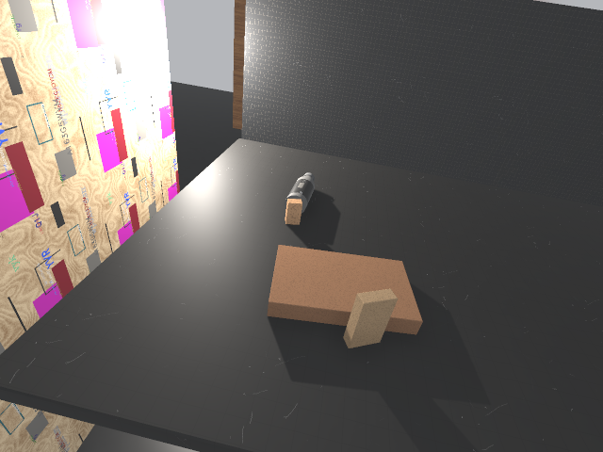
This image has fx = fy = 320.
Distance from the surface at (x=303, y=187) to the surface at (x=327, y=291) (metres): 0.311 m
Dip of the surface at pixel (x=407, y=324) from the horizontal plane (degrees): 88 degrees
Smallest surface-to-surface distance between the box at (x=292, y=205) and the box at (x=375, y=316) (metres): 0.290 m
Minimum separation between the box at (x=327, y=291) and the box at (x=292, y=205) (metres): 0.115 m
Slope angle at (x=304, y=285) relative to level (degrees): 0 degrees
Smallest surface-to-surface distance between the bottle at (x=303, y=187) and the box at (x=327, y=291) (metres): 0.156 m
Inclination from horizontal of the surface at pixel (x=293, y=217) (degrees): 90 degrees
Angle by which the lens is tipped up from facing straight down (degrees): 57 degrees
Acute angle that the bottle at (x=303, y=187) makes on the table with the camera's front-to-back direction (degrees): 8 degrees
